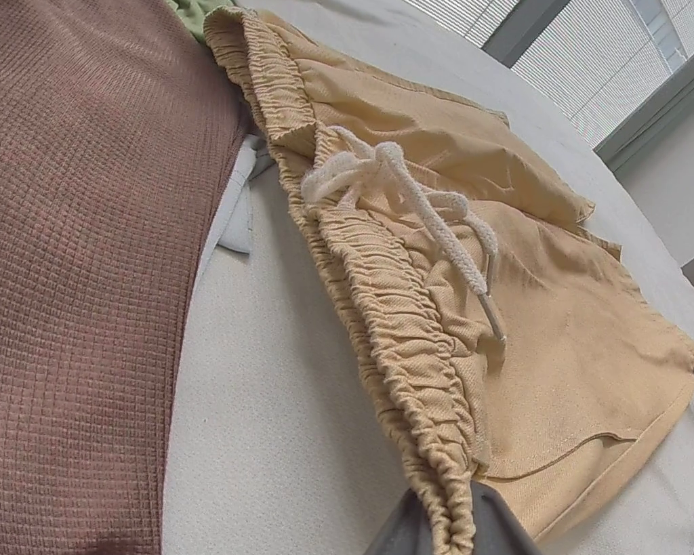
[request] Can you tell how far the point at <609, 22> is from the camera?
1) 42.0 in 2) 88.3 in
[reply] 1)
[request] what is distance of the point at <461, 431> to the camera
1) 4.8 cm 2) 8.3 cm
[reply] 2)
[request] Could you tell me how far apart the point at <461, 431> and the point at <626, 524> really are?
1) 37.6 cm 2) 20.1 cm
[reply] 2)
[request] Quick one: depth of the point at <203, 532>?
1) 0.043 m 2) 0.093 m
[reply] 2)
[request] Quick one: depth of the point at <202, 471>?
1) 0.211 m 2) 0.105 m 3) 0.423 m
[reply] 2)
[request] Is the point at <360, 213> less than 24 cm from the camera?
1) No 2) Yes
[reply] 2)
